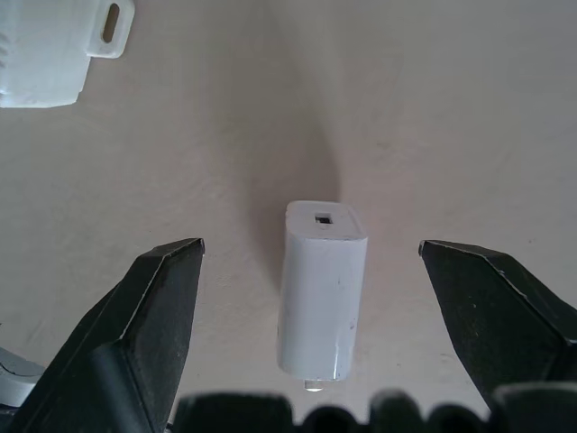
Compare the depth of the surface at (75,238) and the white charger @ (323,288). Which is farther? The surface at (75,238)
Answer this for the image: the surface at (304,19) closer to the camera than the surface at (538,244)? Yes
Report the depth value at the surface at (296,235). 10.6 cm
